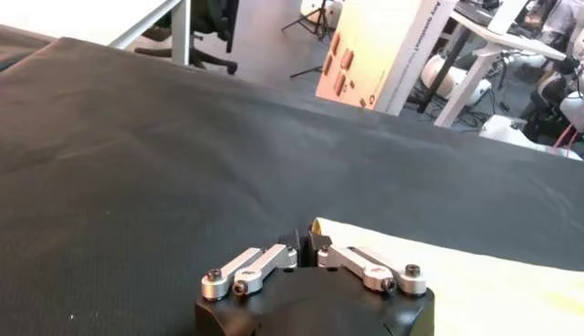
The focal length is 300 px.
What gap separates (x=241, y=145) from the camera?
29.1 centimetres

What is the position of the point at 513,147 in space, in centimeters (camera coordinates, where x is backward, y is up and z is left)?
(-44.1, 3.2, -32.8)

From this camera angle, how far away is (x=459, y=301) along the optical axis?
0.222 metres

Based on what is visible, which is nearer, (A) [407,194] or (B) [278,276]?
(B) [278,276]

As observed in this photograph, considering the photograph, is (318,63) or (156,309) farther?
(318,63)

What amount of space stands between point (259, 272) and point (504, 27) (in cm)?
134.2

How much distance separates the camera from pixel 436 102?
2536 millimetres

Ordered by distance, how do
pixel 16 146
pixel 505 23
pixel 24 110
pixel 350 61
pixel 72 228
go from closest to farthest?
pixel 72 228 < pixel 16 146 < pixel 24 110 < pixel 505 23 < pixel 350 61

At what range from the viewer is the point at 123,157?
24.4 centimetres

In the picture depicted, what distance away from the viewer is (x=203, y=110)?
316 mm

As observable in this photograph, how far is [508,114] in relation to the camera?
276.4cm

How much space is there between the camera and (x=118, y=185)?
223 mm

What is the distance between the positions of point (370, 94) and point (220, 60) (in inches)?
46.09

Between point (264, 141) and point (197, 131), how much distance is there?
6.5 cm

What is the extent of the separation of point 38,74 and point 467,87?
1.472 meters

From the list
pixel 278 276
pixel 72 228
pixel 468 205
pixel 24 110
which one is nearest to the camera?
pixel 278 276

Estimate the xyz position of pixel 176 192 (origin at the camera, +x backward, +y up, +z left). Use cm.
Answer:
(-23.3, -1.8, 9.0)

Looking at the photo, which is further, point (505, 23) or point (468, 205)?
point (505, 23)

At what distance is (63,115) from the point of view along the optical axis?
26.0 cm

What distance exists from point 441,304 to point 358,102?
109.6cm

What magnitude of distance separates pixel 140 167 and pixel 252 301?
0.154 meters

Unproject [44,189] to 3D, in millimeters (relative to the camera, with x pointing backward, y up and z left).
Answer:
(-206, -14, 172)

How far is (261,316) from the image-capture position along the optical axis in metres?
0.136
